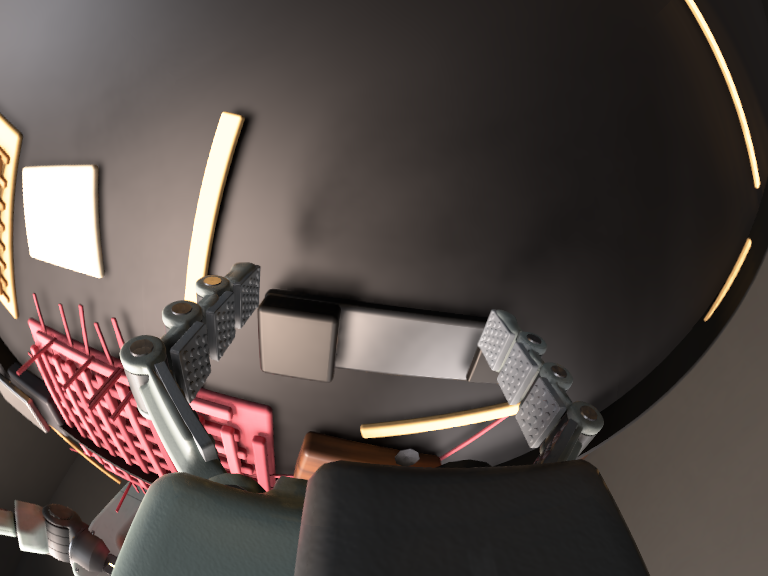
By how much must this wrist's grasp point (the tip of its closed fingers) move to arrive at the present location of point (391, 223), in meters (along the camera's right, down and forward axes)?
(0.008, -0.046, 0.023)

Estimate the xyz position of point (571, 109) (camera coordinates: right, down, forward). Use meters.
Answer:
(0.116, -0.110, 0.143)

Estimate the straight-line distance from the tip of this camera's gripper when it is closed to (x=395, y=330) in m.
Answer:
0.043

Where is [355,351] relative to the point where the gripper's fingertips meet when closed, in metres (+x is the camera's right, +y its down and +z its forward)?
(-0.014, 0.031, 0.044)

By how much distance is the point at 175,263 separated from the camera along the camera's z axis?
17.6 centimetres

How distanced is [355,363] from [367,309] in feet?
0.134

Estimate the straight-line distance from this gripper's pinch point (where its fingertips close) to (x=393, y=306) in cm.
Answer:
4.1

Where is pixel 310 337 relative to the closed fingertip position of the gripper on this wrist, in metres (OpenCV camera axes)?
(-0.038, 0.018, 0.020)

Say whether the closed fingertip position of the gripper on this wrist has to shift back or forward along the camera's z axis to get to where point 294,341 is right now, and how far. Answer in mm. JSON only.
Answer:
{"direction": "forward", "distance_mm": 21}

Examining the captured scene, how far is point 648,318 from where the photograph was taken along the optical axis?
0.688ft

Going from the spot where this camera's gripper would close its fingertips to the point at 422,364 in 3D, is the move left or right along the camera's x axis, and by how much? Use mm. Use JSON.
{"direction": "right", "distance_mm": 30}

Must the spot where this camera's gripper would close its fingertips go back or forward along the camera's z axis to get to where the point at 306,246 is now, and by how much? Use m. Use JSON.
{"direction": "forward", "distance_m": 0.027}

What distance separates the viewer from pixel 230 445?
223 millimetres

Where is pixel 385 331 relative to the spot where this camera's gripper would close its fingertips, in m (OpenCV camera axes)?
(0.005, 0.017, 0.038)

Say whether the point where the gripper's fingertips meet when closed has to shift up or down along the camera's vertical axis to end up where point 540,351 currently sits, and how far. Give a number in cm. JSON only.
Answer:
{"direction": "down", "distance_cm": 1.8}

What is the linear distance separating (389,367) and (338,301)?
5.7 cm

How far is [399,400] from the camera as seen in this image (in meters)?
0.229

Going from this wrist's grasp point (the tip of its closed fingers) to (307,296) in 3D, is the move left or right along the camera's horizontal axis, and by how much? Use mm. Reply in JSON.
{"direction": "left", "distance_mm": 42}

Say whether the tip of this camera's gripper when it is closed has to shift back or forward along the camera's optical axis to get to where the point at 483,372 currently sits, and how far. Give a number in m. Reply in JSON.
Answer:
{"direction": "forward", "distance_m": 0.043}

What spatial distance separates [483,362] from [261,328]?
0.457ft
